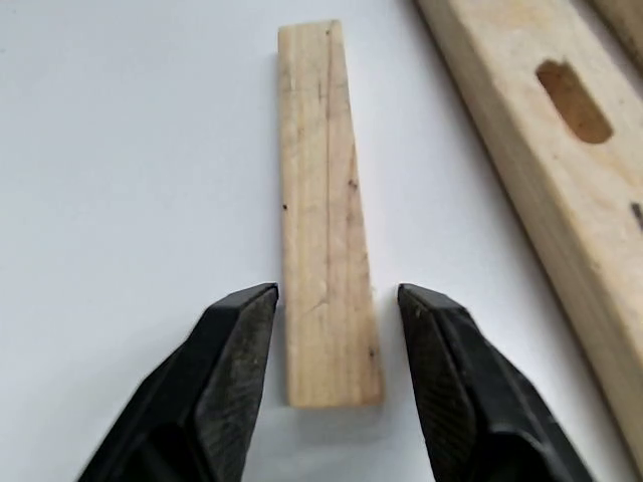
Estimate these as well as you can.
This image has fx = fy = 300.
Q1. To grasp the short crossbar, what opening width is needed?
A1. About 2.7 centimetres.

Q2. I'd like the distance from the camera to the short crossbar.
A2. About 10.3 centimetres.

